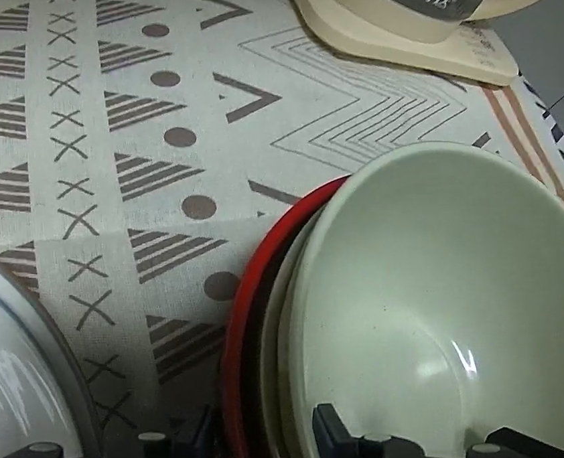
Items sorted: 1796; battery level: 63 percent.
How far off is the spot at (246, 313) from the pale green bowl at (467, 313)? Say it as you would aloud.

four inches

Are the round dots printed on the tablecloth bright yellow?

No, they are greyish brown.

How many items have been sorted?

1796 items.

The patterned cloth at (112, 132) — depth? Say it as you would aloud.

ten inches

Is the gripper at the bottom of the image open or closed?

The gripper appears to be open, with its dark fingers spread apart.

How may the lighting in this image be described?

Rather dim and muted.

